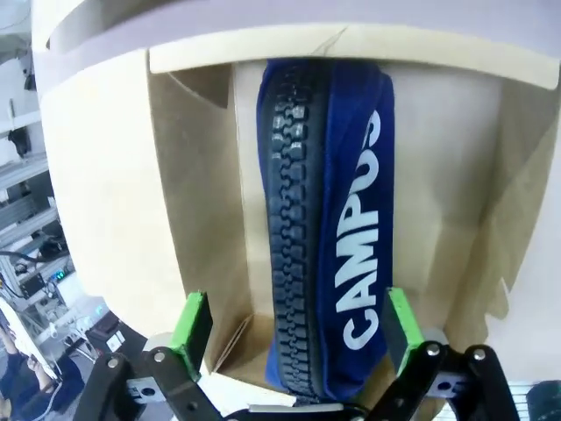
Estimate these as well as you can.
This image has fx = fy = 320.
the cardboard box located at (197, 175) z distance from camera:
19.0 centimetres
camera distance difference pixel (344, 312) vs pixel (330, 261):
4.5 centimetres
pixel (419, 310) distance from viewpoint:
23.4 centimetres
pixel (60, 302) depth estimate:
152.6 centimetres
